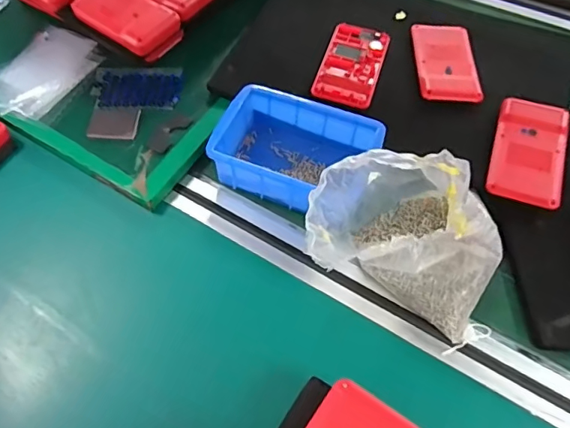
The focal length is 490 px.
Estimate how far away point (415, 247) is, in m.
0.331
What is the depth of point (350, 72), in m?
0.529
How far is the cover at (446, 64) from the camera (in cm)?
53.1
